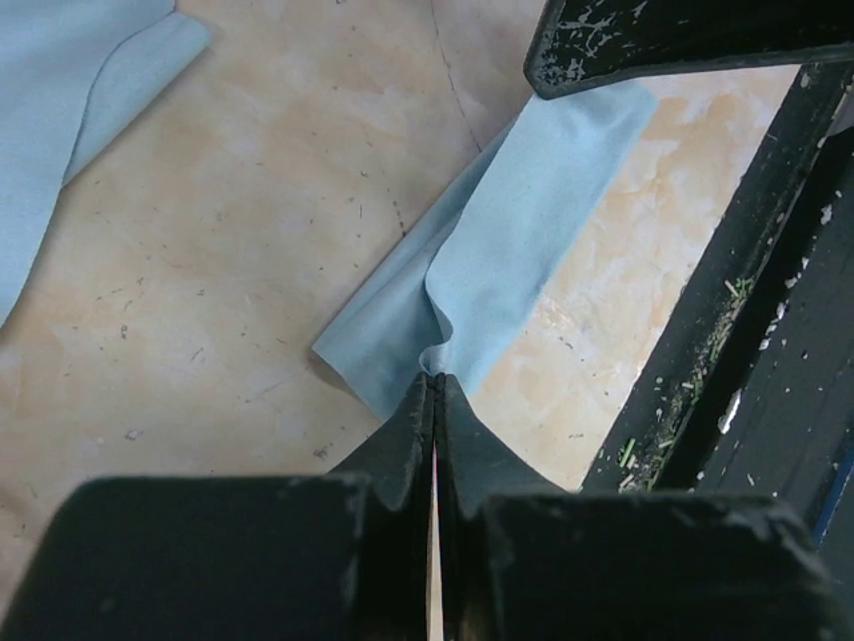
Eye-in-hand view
Prompt: What's the light-blue cloth at pixel (446, 303)'s width?
Response: 4.5cm

Prompt: Roughly how long would you say the light-blue cloth at pixel (446, 303) is?
Response: 14.2cm

Prompt: If I'm looking through this camera, how far away is the light-blue cloth at pixel (446, 303)?
Response: 16.1cm

